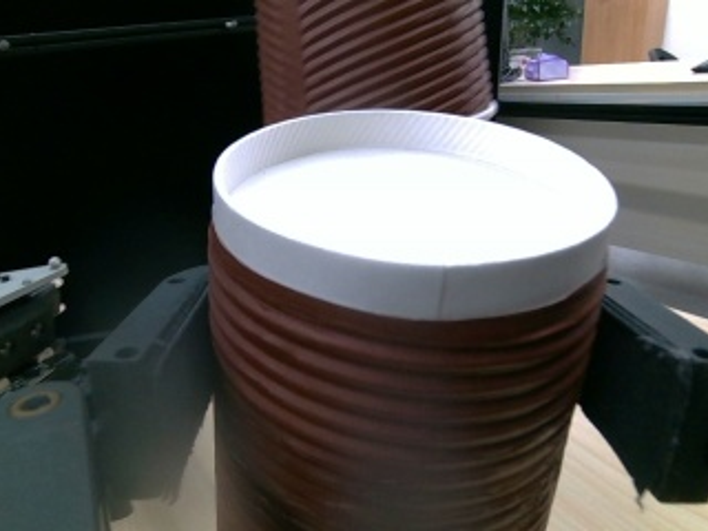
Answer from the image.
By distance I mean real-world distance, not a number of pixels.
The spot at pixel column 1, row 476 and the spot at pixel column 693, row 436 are 3.5 inches apart.
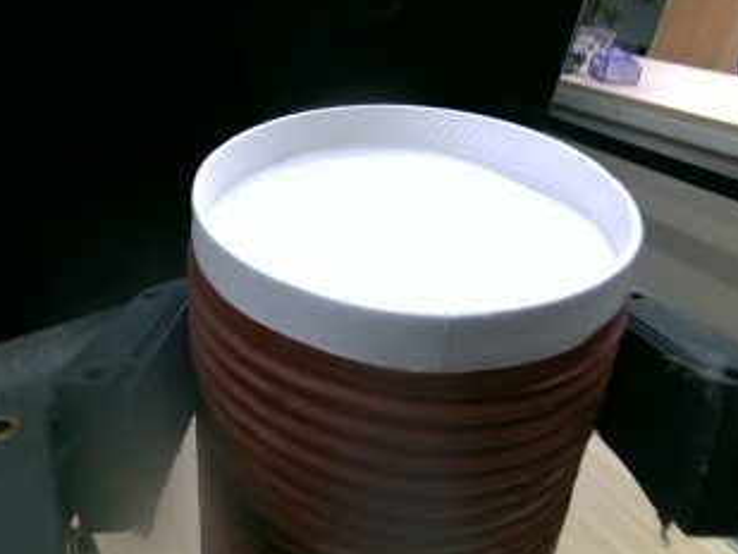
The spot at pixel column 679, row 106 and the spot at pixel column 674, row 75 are 15.6 inches apart.
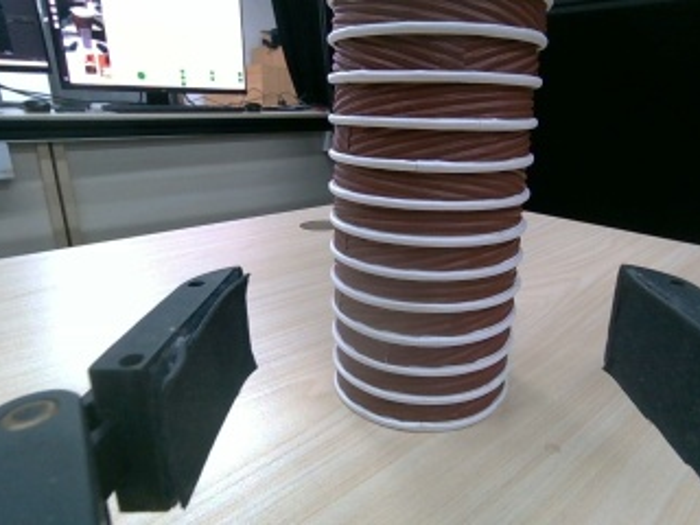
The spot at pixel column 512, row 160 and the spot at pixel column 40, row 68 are 69.4 inches apart.
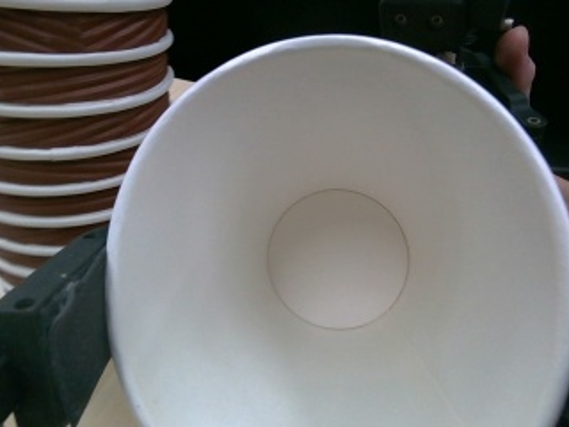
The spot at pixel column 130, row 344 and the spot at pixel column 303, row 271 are 2.6 inches apart.
